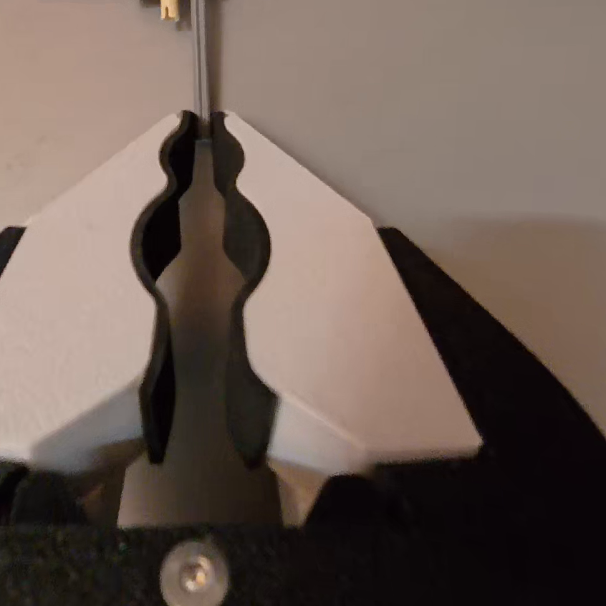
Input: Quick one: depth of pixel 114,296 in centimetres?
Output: 8.2 cm
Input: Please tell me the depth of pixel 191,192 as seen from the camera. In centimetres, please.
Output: 14.4 cm
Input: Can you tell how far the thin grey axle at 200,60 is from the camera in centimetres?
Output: 13.8 cm
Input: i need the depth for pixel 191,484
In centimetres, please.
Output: 14.2 cm
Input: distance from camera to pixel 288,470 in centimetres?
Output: 7.8 cm
